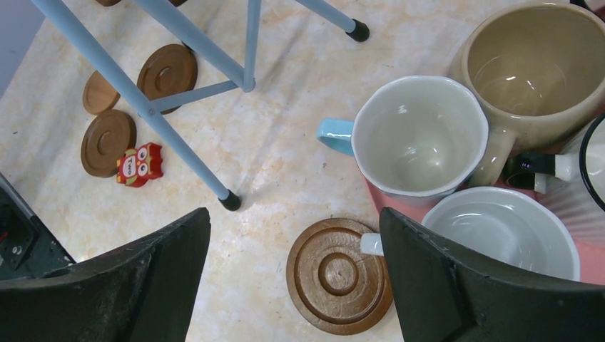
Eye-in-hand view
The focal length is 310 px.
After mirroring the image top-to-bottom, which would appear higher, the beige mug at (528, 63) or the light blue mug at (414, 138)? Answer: The light blue mug.
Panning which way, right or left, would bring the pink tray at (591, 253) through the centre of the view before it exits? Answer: Right.
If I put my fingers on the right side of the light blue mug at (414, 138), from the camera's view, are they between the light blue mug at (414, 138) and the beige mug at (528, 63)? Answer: Yes.
